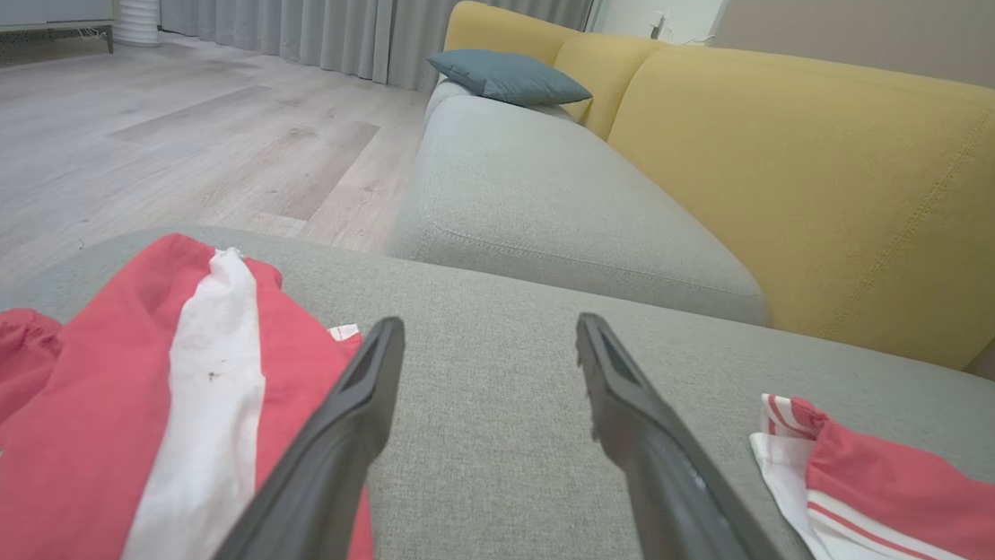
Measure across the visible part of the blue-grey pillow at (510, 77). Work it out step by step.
True size ≈ 63.4 cm
Opposite edges: (428, 61), (590, 93)
Apparent size = √((590 - 428)² + (93 - 61)²) = 165 px
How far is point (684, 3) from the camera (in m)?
1.815
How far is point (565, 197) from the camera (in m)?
0.680
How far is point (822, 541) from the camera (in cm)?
20.4
